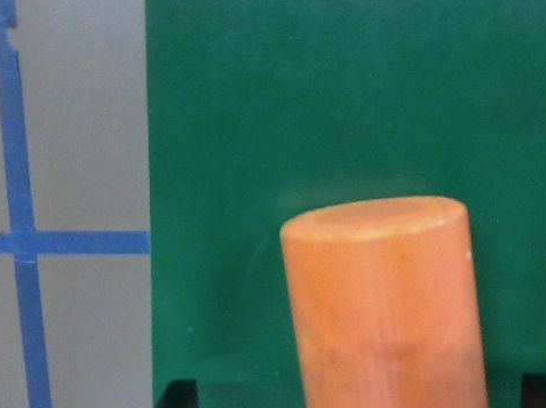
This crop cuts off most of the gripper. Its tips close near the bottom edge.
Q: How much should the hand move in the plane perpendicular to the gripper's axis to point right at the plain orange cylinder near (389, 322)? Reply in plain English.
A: Move the gripper 1 centimetre to the right and 3 centimetres up.
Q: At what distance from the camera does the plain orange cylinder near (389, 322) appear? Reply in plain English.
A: Its depth is about 12 centimetres.
